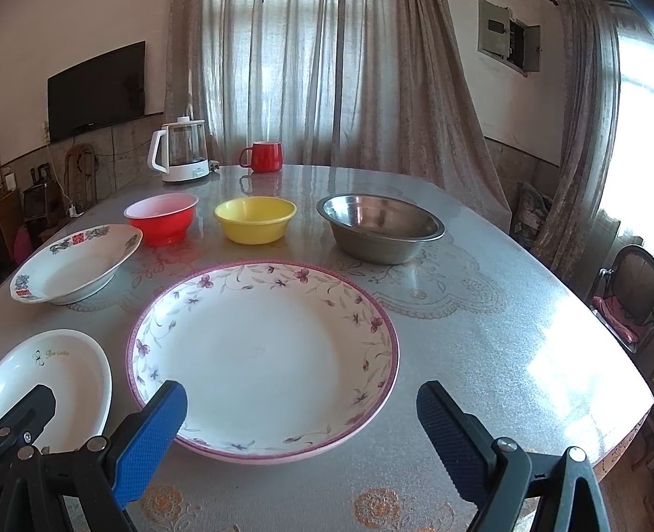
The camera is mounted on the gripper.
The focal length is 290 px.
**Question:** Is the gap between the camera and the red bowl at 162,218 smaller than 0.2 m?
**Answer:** no

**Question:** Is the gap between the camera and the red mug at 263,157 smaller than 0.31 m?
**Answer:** no

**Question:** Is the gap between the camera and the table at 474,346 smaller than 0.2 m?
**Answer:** no

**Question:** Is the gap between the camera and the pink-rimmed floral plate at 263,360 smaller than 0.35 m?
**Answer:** yes

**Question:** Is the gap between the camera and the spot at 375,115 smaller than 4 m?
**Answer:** yes

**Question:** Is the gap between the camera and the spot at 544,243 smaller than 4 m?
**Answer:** yes

